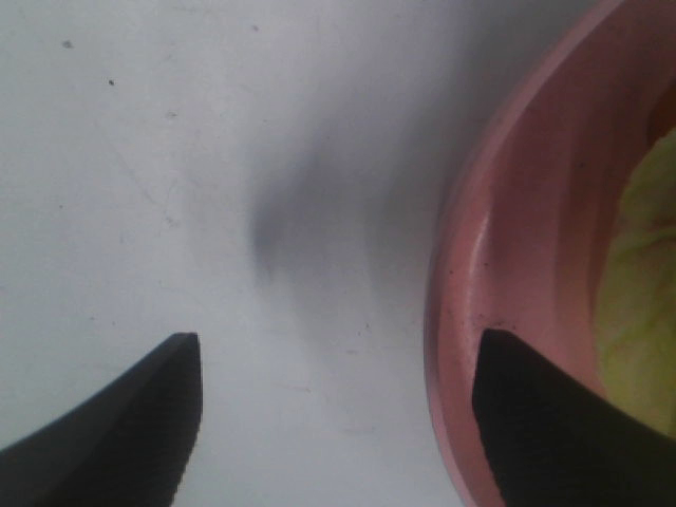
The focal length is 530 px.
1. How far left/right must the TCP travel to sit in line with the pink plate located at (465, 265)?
Roughly 3.9 cm to the right.
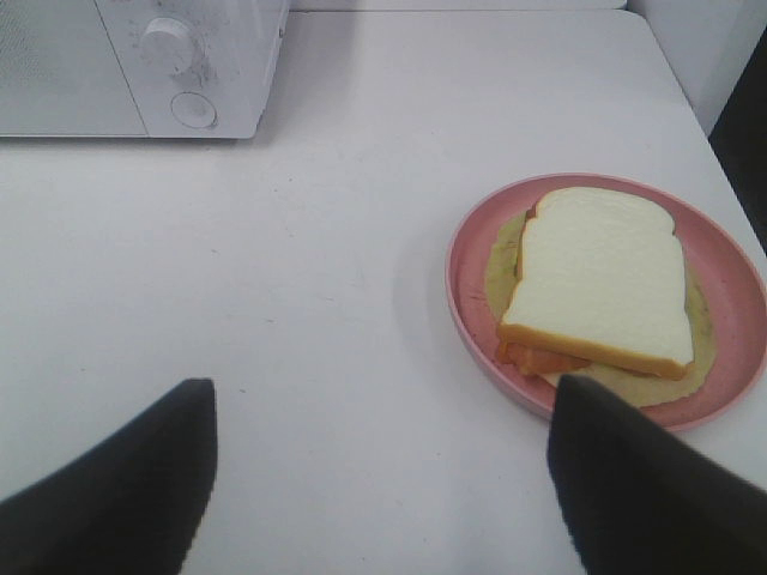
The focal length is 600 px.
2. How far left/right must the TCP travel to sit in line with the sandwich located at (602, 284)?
Roughly 14.0 cm to the right.
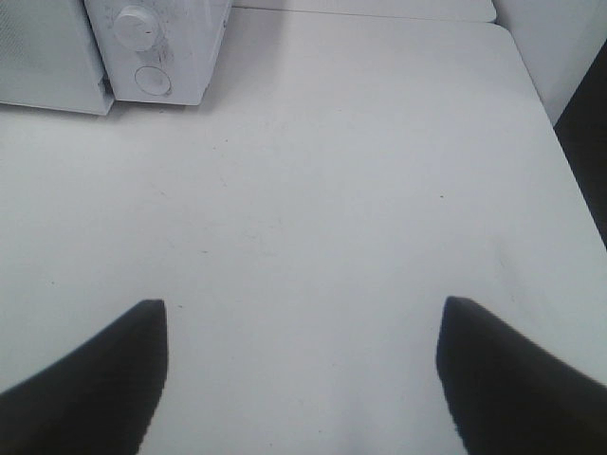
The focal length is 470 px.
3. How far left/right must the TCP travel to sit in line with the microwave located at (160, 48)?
Roughly 13.1 cm to the left.
